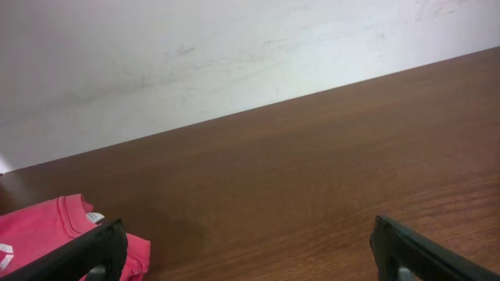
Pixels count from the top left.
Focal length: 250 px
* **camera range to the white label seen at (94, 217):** 28.4 cm
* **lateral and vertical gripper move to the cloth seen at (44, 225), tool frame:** 22.4 cm left; 13.1 cm down
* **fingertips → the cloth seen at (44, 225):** 29.2 cm
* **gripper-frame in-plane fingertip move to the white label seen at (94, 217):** 17.6 cm left; 13.0 cm down
